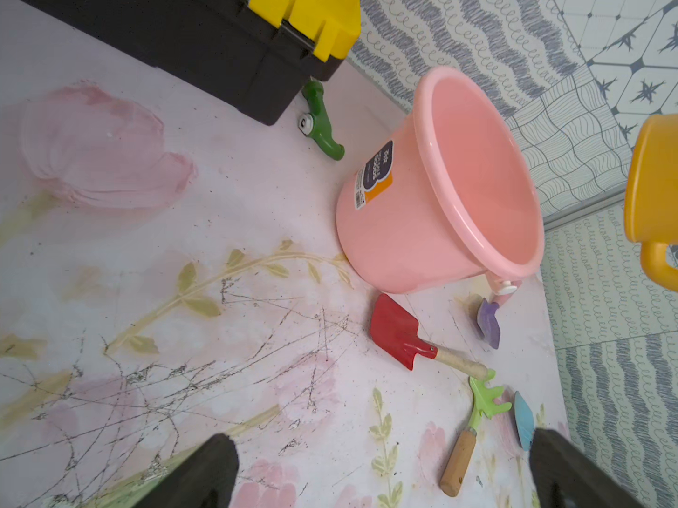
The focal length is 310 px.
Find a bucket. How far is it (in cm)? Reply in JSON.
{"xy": [437, 208], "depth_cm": 26.3}
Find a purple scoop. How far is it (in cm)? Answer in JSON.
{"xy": [487, 322], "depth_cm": 56.2}
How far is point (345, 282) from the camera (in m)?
0.385
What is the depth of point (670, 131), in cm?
23.4
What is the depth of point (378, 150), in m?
0.336
